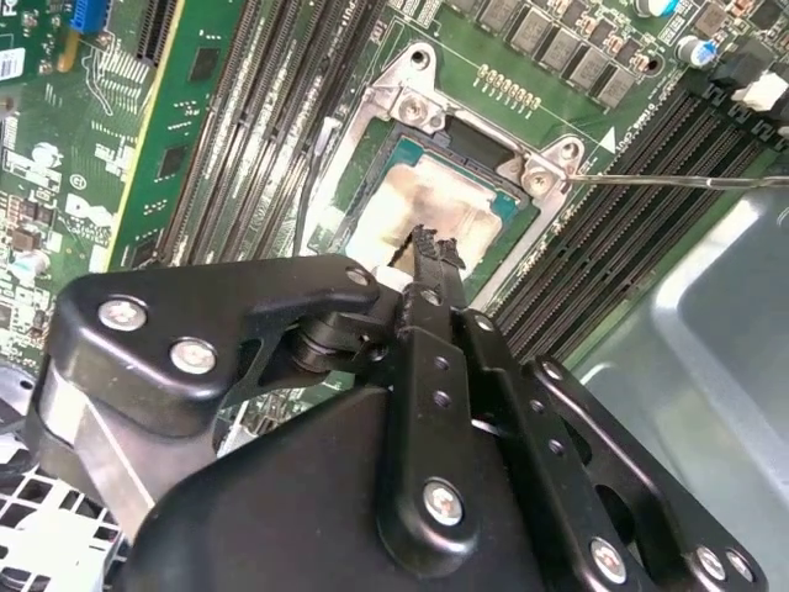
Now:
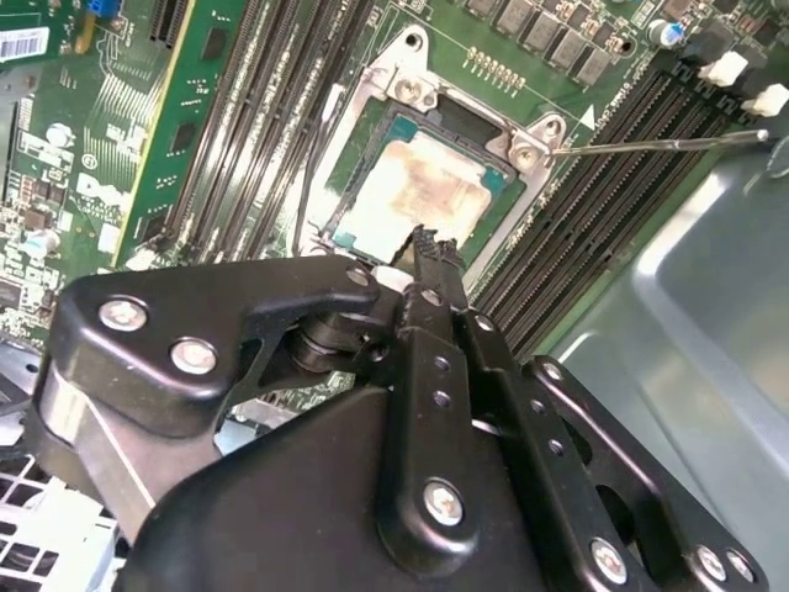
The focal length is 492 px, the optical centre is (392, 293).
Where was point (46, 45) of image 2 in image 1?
[22, 66]
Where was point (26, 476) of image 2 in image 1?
[20, 496]
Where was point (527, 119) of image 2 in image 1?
[542, 141]
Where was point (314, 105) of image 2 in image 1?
[313, 125]
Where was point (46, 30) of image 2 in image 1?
[21, 51]
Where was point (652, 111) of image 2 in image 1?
[679, 134]
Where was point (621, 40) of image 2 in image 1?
[647, 57]
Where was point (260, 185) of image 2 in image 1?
[256, 208]
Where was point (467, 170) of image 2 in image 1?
[477, 196]
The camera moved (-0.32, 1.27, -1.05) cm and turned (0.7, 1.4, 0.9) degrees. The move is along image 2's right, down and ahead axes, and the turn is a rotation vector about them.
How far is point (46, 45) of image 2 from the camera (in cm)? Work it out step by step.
Match in image 1: (22, 66)
Lens distortion: small
Without the rotation = (22, 66) rotated by (-0.7, -1.4, -0.9) degrees = (1, 75)
Disparity in x = 1 - 46 = -45 px
Pixels from centre = 1 - 392 = -391 px
Depth = (focal length * move right - pixels from centre * move ahead) / disparity = (492 * (-0.32) - (-391) * (-1.05)) / (-45) = (-157.44 - 410.55) / (-45) = -567.99 / (-45) = 12.6 cm
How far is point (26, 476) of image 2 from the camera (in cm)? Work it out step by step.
Match in image 1: (20, 496)
Lens distortion: small
Without the rotation = (20, 496) rotated by (-0.7, -1.4, -0.9) degrees = (2, 513)
Disparity in y = 513 - 476 = 37 px
Pixels from centre = 513 - 293 = 220 px
Depth = (focal length * move down - pixels from centre * move ahead) / disparity = (492 * 1.27 - 220 * (-1.05)) / 37 = (624.84 - (-231)) / 37 = 855.84 / 37 = 23.1 cm
